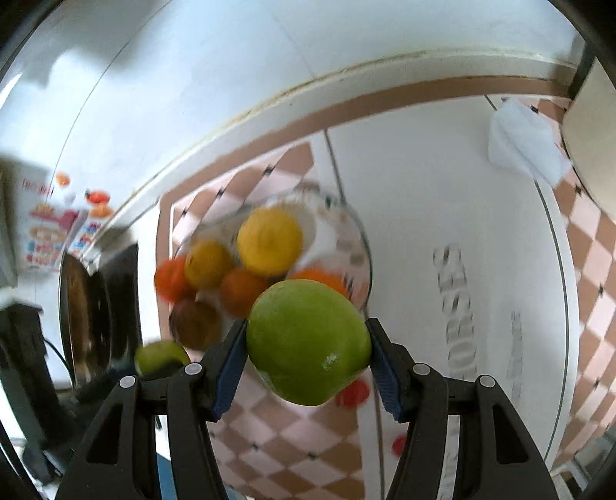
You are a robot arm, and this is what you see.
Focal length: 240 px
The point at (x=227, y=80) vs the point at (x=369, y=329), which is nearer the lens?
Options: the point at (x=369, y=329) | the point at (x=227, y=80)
the point at (x=369, y=329)
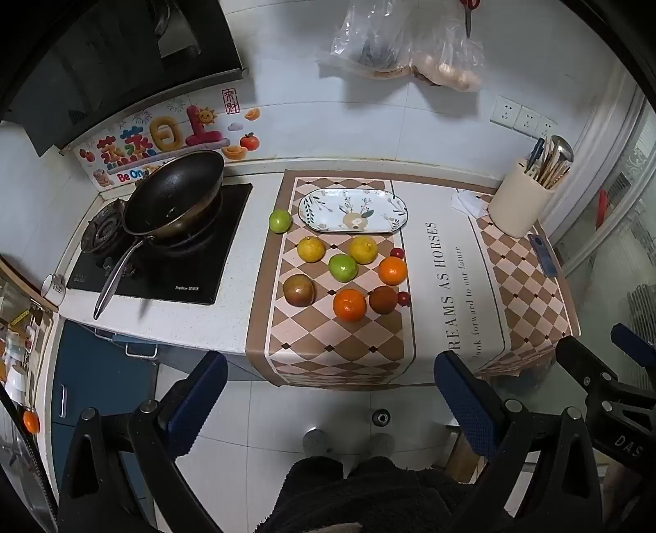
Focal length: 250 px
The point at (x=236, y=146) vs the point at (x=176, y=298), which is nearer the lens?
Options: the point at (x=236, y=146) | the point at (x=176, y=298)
the point at (x=176, y=298)
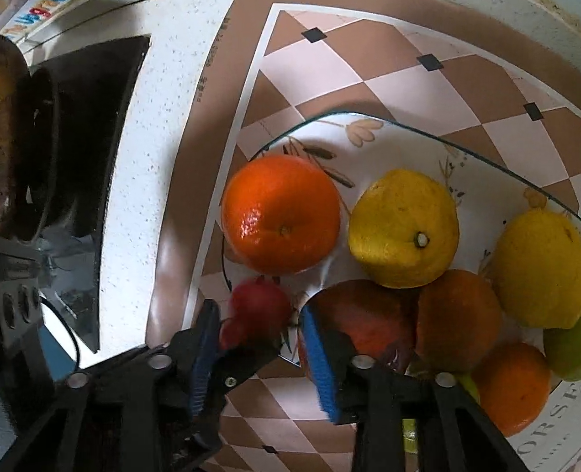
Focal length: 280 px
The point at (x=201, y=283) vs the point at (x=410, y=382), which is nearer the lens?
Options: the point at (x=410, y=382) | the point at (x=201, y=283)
the point at (x=410, y=382)
